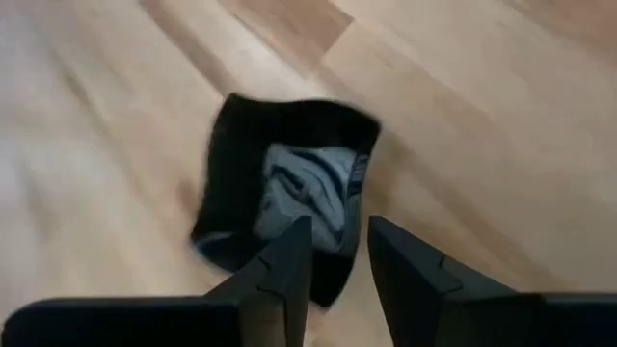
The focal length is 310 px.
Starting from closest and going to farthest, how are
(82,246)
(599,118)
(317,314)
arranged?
(599,118), (317,314), (82,246)

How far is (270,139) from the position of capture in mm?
155

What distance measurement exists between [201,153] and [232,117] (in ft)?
0.205

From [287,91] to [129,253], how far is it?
17.0 cm

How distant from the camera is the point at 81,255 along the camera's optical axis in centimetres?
25.5

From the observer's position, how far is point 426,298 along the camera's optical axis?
0.063m

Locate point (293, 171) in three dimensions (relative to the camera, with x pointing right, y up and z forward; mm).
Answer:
(-10, 2, 148)

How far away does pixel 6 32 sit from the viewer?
1.135 ft

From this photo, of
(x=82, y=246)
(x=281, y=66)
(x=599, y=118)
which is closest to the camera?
(x=599, y=118)

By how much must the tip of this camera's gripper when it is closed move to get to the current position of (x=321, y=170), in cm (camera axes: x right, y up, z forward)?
(-0.7, 2.0, 3.4)

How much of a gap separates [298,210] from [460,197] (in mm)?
76

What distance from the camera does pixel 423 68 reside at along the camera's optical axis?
160 mm

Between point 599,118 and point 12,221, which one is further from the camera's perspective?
point 12,221

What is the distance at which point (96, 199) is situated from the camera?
254 millimetres

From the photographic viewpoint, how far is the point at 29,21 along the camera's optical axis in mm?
328

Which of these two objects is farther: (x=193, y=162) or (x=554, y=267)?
(x=193, y=162)

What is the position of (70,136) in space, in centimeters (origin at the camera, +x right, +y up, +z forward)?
(-21.9, 3.4, 27.8)

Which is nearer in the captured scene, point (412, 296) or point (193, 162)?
point (412, 296)

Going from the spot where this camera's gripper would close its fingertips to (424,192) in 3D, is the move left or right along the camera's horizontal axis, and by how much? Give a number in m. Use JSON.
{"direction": "right", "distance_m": 0.044}

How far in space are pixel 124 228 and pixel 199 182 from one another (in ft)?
0.261

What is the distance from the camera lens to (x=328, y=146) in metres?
0.144

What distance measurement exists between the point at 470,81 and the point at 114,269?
27.1cm

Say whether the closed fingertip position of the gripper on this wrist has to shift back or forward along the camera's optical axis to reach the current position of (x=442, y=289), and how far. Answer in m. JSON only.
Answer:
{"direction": "back", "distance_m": 0.050}

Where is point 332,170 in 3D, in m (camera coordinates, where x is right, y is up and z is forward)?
(0.008, 0.002, 0.142)

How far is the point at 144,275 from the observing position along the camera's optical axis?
8.82 inches

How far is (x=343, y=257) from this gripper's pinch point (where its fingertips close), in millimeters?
30

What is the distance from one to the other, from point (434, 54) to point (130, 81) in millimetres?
231
